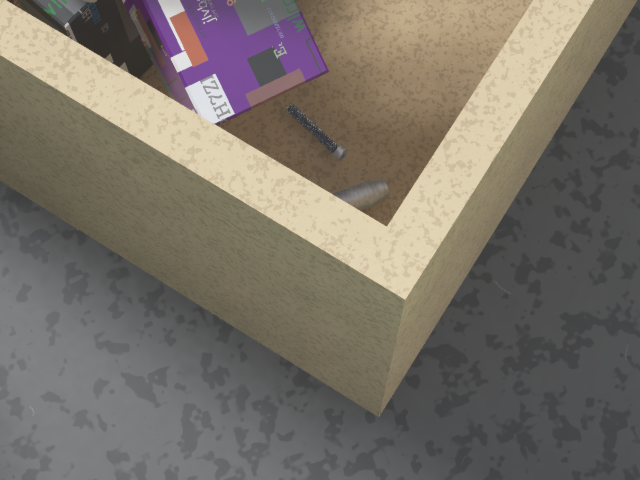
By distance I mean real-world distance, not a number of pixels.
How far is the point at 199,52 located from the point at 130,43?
8.9cm

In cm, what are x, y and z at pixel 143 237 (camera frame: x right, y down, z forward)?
(-5.6, -0.1, 39.8)

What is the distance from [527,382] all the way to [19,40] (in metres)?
0.228

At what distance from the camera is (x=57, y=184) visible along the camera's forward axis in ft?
1.327

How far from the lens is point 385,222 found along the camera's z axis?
1.504ft

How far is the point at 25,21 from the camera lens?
11.76 inches

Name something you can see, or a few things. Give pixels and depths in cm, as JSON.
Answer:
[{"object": "bolt", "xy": [318, 133], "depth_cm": 46.4}]

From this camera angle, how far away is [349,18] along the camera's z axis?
482 mm

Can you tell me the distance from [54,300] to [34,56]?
0.569 feet

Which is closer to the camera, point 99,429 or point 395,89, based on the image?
point 99,429

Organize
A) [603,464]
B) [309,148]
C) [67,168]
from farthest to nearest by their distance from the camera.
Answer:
[309,148]
[603,464]
[67,168]

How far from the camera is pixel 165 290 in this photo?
1.493 feet

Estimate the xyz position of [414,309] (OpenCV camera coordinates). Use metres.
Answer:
(0.024, 0.018, 0.318)

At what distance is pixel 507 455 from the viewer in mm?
437

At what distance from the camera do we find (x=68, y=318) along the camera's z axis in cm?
45.2

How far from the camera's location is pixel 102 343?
0.449 m

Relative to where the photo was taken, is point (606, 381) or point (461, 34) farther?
point (461, 34)

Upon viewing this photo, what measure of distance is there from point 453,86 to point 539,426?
5.14 inches
